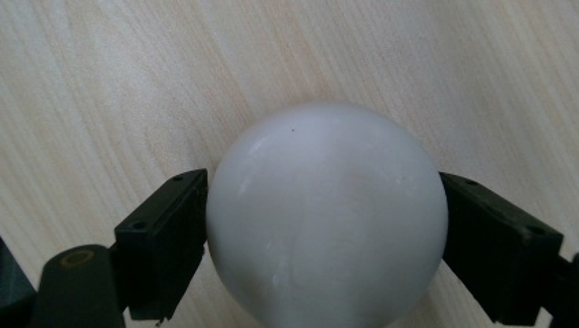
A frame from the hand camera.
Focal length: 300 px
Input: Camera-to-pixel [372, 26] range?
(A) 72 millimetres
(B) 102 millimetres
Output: (B) 102 millimetres
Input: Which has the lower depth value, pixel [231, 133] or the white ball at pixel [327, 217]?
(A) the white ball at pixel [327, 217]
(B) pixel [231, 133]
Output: (A) the white ball at pixel [327, 217]
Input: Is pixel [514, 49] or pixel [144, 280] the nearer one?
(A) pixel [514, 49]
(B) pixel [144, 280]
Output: (B) pixel [144, 280]
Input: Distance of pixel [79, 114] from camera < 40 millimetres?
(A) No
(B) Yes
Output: (A) No
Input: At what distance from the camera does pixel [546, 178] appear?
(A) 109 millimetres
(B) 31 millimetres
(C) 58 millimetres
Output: (A) 109 millimetres
